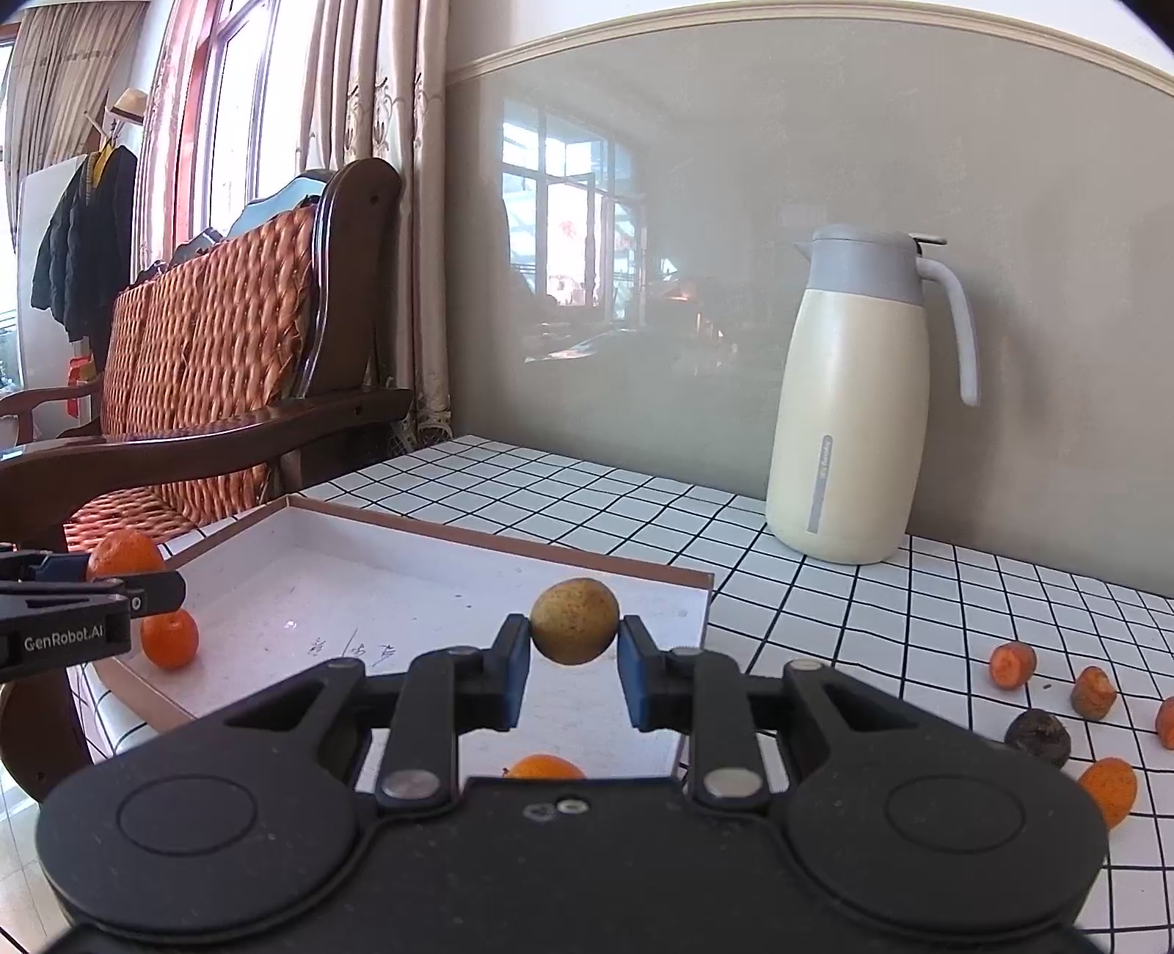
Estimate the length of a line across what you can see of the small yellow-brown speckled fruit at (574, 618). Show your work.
True size ≈ 2.3 cm
Opposite edges: (574, 579), (574, 665)
Apparent size = 665 − 579 = 86 px
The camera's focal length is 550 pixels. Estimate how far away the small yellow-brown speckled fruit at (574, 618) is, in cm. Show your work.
Distance from the camera = focal length × true size / apparent size = 550 × 2.3 / 86 = 14.7 cm
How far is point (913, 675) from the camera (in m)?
0.279
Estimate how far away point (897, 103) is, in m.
0.366
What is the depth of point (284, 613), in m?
0.328
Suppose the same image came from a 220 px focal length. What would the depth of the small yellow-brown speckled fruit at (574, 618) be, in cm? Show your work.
Distance from the camera = focal length × true size / apparent size = 220 × 2.3 / 86 = 5.9 cm
